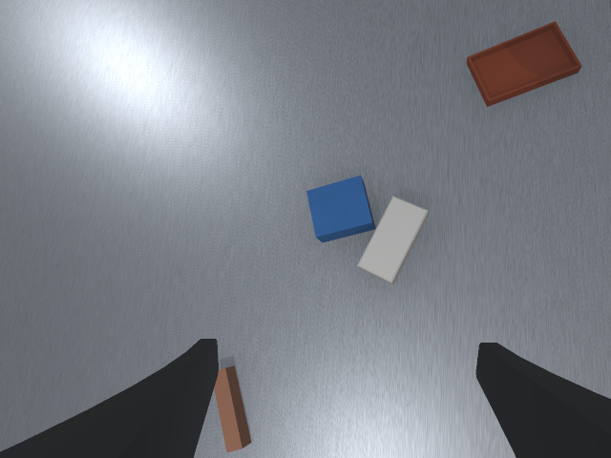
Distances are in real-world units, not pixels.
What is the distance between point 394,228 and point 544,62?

22 cm

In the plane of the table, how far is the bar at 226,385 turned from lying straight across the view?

73 degrees

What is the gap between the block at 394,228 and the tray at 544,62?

13 cm

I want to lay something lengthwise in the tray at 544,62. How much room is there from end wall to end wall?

8 cm

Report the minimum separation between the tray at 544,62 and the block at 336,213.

14 cm

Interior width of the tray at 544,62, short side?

5 cm

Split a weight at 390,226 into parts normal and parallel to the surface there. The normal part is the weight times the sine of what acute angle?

90 degrees

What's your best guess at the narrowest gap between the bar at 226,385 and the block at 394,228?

17 cm

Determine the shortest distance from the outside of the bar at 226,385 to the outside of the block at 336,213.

16 cm

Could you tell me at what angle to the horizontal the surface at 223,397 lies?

0 degrees

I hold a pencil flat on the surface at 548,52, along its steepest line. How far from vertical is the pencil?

90 degrees

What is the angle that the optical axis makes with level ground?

68 degrees

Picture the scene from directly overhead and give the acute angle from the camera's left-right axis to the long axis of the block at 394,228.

61 degrees

